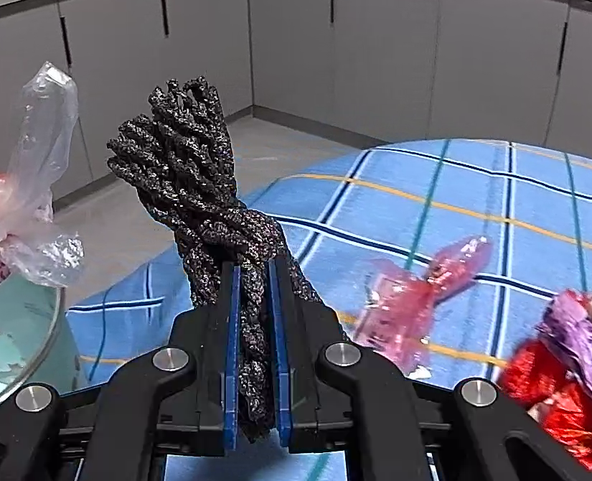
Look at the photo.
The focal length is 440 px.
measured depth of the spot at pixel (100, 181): 1.457 m
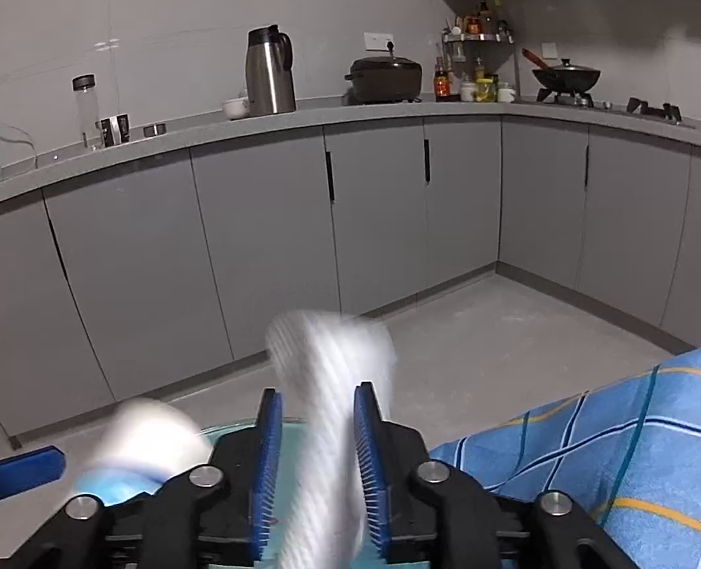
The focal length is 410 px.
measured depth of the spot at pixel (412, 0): 1.759 m
